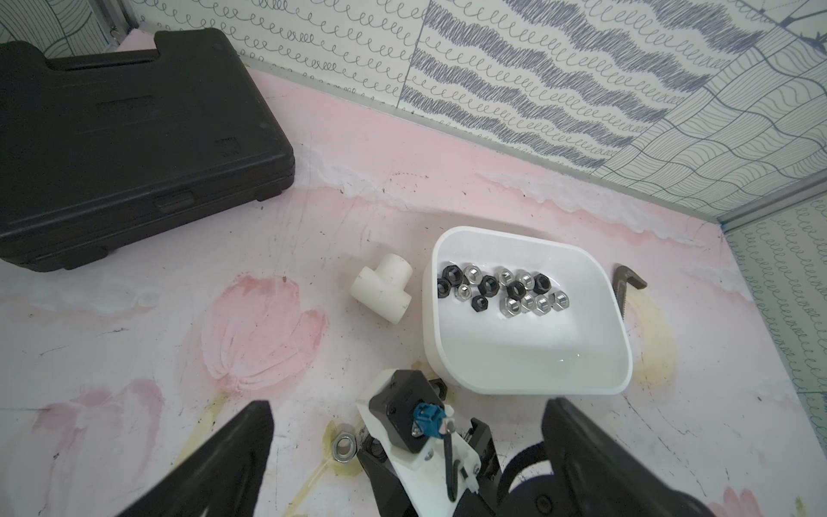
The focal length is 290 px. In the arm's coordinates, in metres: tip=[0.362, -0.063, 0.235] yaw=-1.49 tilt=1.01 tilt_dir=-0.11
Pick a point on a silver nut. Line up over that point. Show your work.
Silver nut: pixel (561, 298)
Spot straight below the gripper: (343, 424)
Error right in the image ≈ 0.283 m
Error up in the image ≈ 0.144 m
Image right, in the arm's axes = (cos(yaw), sin(yaw)) = (cos(-1.49), sin(-1.49)) = (0.081, -0.997)
Image up, in the arm's axes = (-sin(yaw), cos(yaw)) = (0.997, 0.081)
Move = error right * image right + error up * image up = 0.283 * (0.081, -0.997) + 0.144 * (0.997, 0.081) = (0.166, -0.270) m
Target = tip + move = (0.362, -0.063) + (0.166, -0.270) = (0.528, -0.333) m
Distance to move = sqrt(0.166^2 + (-0.270)^2) = 0.317 m
Lined up already (within 0.02 m)? 0.317 >= 0.02, so no
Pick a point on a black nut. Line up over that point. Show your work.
Black nut: pixel (478, 302)
Spot straight below the gripper: (343, 424)
Error right in the image ≈ 0.155 m
Error up in the image ≈ 0.127 m
Image right, in the arm's axes = (cos(yaw), sin(yaw)) = (cos(-1.49), sin(-1.49)) = (0.081, -0.997)
Image up, in the arm's axes = (-sin(yaw), cos(yaw)) = (0.997, 0.081)
Move = error right * image right + error up * image up = 0.155 * (0.081, -0.997) + 0.127 * (0.997, 0.081) = (0.139, -0.144) m
Target = tip + move = (0.362, -0.063) + (0.139, -0.144) = (0.501, -0.207) m
Distance to move = sqrt(0.139^2 + (-0.144)^2) = 0.200 m
Lined up already (within 0.02 m)? 0.200 >= 0.02, so no
